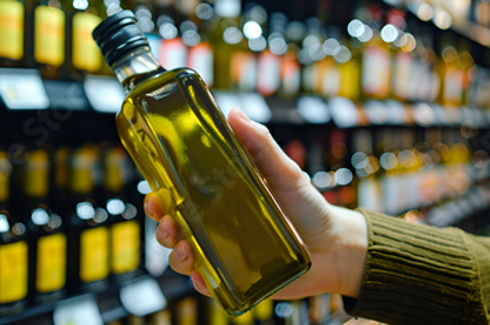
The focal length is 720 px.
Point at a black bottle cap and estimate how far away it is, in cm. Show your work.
Position in the image: (119, 36)
Endpoints: (101, 50), (137, 22)
Apparent span = √((137 − 101)² + (50 − 22)²) = 46 px
Real span ≈ 3.4 cm
Distance from the camera = focal length × real span ÷ apparent span = 720 × 3.4 ÷ 46 = 53.2 cm
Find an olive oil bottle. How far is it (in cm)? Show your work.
Position in the image: (202, 174)
Endpoints: (108, 19), (271, 292)
Apparent span = √((271 − 108)² + (292 − 19)²) = 318 px
Real span ≈ 23.7 cm
Distance from the camera = focal length × real span ÷ apparent span = 720 × 23.7 ÷ 318 = 53.7 cm
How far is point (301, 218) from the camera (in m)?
0.694
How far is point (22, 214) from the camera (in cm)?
77.7
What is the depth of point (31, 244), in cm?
73.8
